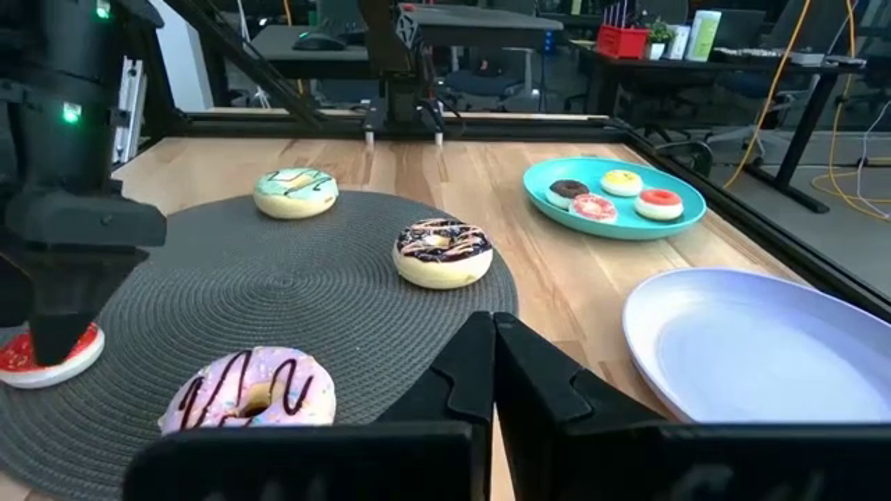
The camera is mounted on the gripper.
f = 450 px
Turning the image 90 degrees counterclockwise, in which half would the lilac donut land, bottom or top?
Bottom
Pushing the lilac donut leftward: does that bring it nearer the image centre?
No
